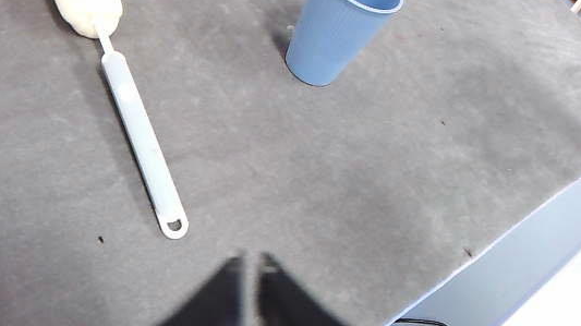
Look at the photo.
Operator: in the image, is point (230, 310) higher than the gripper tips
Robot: no
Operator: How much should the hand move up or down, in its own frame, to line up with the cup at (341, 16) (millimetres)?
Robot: 45 millimetres up
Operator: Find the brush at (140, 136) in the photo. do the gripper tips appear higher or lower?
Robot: lower
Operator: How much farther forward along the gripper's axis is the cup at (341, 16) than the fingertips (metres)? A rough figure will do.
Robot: about 0.34 metres
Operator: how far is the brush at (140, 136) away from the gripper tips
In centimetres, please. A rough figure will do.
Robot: about 26 centimetres
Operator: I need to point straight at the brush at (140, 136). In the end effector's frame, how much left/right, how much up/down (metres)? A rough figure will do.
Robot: 0.08 metres left / 0.04 metres down
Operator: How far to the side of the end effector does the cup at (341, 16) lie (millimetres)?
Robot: 79 millimetres right
